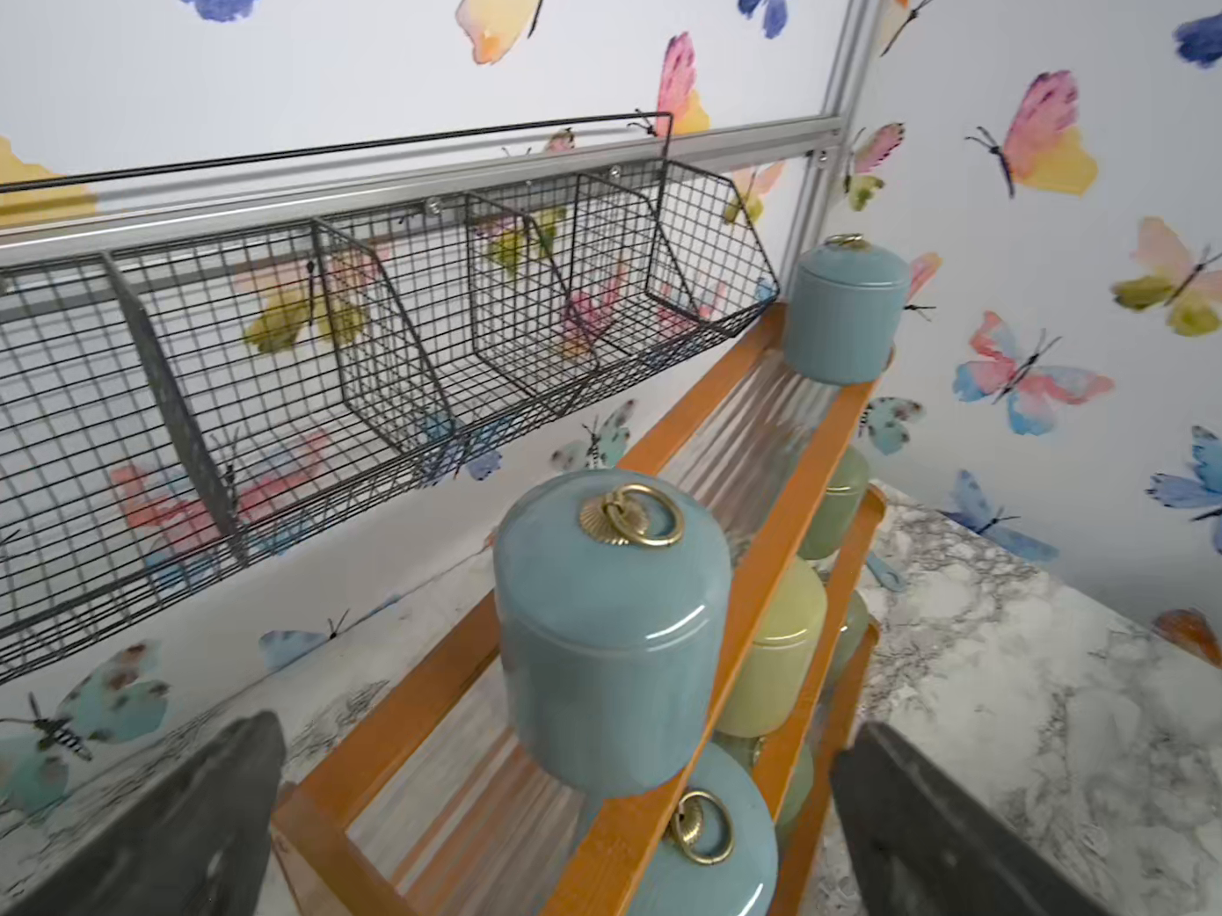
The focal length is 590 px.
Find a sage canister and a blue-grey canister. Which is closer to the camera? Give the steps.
Sage canister: pixel (788, 630), depth ≈ 32.2 cm
Blue-grey canister: pixel (612, 561), depth ≈ 17.7 cm
Comparison: 17.7 < 32.2
Answer: blue-grey canister
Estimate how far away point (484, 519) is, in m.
0.655
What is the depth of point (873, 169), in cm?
77.4
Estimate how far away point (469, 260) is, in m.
0.476
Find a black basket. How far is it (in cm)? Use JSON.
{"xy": [61, 436], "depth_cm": 34.6}
